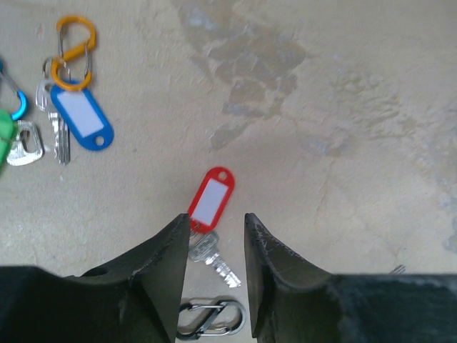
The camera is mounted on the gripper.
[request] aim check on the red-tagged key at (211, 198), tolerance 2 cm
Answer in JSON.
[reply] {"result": false}
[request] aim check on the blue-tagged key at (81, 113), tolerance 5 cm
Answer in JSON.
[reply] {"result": false}
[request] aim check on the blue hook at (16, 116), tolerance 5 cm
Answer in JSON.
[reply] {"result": false}
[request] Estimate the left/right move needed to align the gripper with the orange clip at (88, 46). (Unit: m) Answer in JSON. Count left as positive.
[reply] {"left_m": 0.084}
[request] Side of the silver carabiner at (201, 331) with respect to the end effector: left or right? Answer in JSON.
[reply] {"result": "left"}
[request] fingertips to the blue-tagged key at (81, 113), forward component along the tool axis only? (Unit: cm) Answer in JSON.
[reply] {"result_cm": 6.4}
